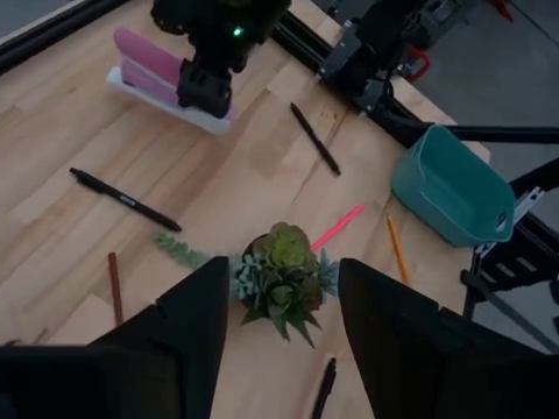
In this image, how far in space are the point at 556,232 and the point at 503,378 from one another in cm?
96.4

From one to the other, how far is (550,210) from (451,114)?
3.220 feet

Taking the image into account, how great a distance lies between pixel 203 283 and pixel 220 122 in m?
0.440

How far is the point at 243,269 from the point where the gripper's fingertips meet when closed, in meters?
0.307

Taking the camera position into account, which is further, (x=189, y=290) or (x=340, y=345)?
(x=340, y=345)

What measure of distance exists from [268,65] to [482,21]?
148.76 inches

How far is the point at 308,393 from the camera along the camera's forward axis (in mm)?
449

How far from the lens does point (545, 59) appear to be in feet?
12.718

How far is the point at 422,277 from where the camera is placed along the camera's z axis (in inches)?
24.31

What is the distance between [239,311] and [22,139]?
322mm

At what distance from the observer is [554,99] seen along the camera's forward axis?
3.540m

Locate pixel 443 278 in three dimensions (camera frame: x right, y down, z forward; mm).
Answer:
(269, 115, 639)

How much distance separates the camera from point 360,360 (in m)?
0.092

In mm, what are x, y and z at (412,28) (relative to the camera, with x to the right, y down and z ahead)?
(209, -285, 607)

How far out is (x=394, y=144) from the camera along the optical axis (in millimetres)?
729

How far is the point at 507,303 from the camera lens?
1980 mm

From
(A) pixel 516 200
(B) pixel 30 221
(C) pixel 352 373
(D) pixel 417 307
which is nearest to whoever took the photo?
(D) pixel 417 307

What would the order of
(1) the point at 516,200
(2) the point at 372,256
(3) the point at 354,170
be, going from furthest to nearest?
(1) the point at 516,200, (3) the point at 354,170, (2) the point at 372,256

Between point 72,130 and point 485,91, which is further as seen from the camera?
point 485,91

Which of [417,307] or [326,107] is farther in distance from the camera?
[326,107]

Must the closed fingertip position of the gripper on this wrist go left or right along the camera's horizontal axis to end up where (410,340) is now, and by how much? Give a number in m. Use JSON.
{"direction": "right", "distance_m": 0.021}

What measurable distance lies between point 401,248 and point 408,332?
58.1cm

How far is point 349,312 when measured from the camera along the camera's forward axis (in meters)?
0.097

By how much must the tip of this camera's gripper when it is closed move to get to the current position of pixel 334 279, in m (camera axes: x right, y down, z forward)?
(0.057, 0.057, 0.305)

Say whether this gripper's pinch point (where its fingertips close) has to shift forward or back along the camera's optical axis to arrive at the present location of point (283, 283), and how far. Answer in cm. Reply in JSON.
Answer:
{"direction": "forward", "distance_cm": 28.0}

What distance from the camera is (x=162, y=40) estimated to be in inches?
22.57

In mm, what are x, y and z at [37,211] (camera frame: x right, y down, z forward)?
(-262, 2, 391)
